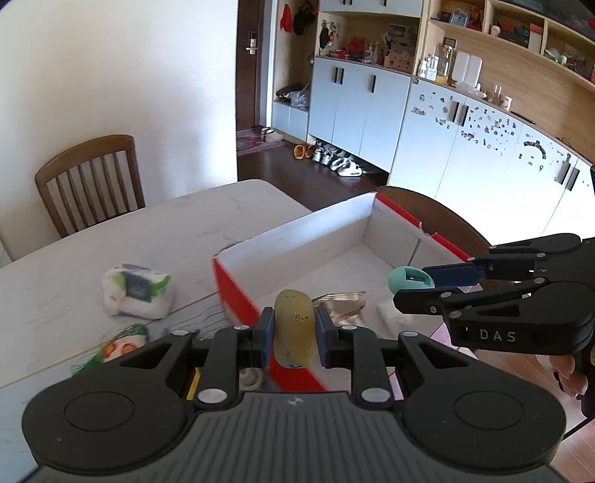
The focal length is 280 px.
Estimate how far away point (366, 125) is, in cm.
202.2
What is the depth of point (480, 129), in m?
1.32
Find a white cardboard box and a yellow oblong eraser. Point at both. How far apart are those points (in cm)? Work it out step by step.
White cardboard box: pixel (346, 247), depth ≈ 47.0 cm
Yellow oblong eraser: pixel (294, 309), depth ≈ 15.5 cm
Difference across the image ≈ 9.5 cm
Depth difference = 47.0 - 15.5 = 31.5 cm
Distance = √(difference across the image² + depth difference²) = √(9.5² + 31.5²) = 32.9 cm
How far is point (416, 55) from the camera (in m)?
1.42
